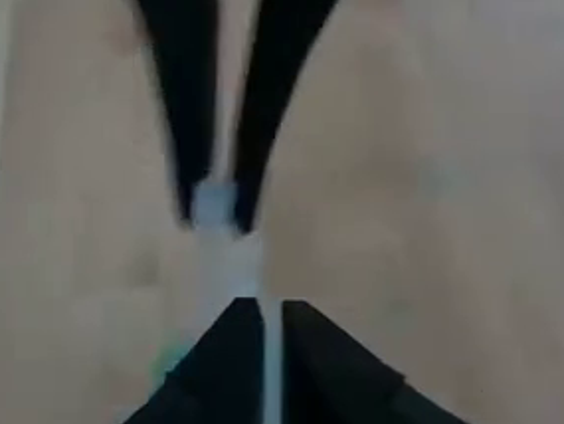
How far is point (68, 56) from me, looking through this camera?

38.0 centimeters, roughly.

